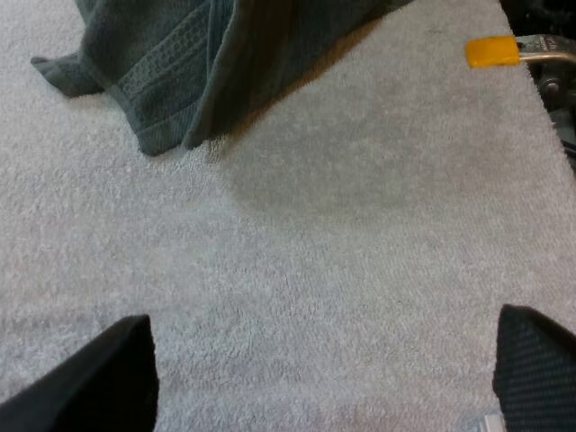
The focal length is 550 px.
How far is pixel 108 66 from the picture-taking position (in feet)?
1.381

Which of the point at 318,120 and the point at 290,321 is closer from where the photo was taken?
the point at 290,321

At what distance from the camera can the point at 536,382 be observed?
9.2cm

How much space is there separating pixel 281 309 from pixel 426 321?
7.7cm

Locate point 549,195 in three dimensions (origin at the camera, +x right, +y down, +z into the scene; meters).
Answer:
(0.147, -0.017, 0.319)

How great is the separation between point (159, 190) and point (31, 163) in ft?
0.353

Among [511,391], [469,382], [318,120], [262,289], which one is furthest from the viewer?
[318,120]

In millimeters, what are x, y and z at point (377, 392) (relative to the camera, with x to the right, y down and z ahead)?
(40, 82, 267)

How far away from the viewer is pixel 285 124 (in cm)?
38.4

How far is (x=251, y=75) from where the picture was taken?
371 millimetres

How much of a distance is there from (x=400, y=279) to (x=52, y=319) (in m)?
0.200

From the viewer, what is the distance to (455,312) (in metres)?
0.285

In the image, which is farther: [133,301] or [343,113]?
[343,113]

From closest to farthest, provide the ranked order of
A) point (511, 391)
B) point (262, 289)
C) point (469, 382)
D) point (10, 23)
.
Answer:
point (511, 391) → point (469, 382) → point (262, 289) → point (10, 23)

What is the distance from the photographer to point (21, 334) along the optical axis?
316 millimetres

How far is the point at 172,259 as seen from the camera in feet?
1.084

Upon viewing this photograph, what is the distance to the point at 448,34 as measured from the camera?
415mm

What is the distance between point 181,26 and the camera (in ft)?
1.355

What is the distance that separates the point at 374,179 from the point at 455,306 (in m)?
0.097

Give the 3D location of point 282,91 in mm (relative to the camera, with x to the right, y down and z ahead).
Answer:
(-9, -97, 400)

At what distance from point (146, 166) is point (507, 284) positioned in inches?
9.58

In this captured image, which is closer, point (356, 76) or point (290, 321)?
point (290, 321)

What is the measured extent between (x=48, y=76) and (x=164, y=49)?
0.320 ft
